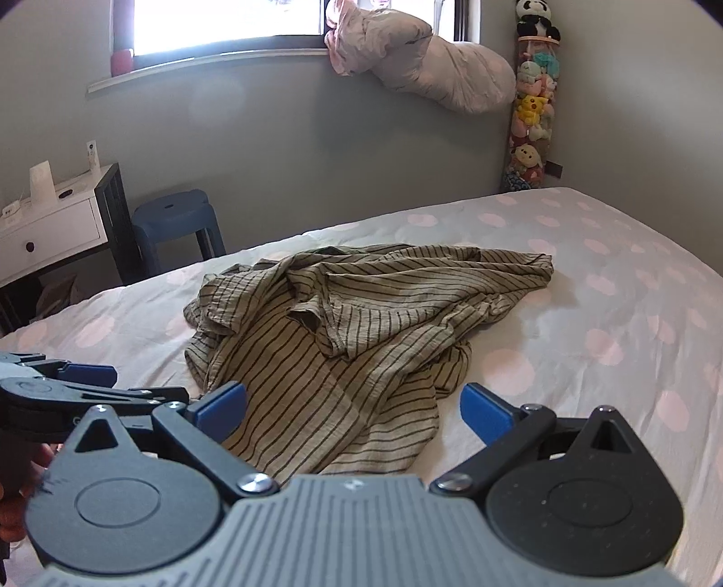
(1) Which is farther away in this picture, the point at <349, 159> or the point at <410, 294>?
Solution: point at <349, 159>
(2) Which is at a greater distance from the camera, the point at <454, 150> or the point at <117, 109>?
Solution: point at <454, 150>
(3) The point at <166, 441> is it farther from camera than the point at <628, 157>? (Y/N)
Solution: N
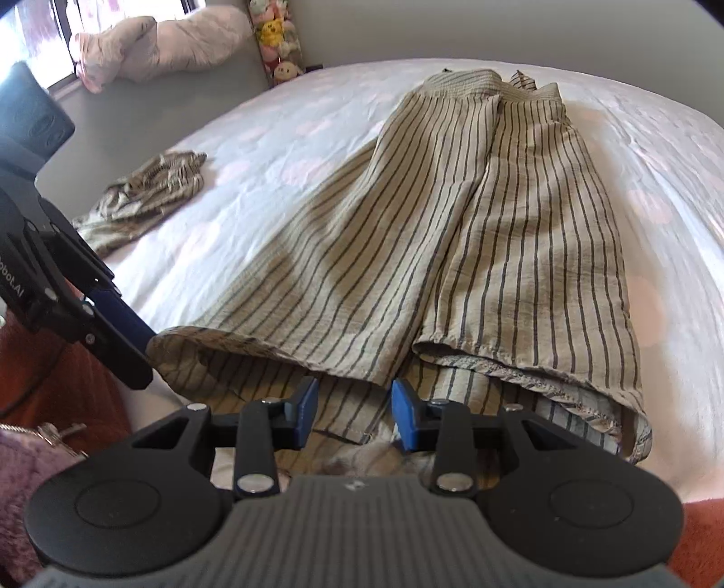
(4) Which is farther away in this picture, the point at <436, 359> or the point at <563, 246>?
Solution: point at <563, 246>
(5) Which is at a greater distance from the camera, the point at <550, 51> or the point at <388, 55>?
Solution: point at <388, 55>
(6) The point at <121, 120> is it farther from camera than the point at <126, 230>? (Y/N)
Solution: Y
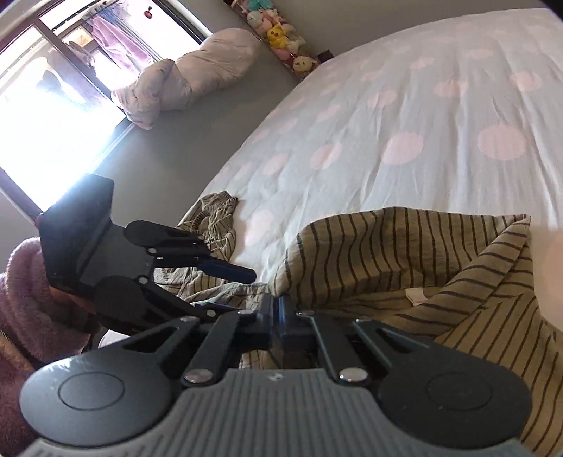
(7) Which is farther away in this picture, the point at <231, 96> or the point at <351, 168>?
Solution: point at <231, 96>
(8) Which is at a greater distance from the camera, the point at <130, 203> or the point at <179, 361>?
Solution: point at <130, 203>
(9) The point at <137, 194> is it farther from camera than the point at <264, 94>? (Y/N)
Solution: N
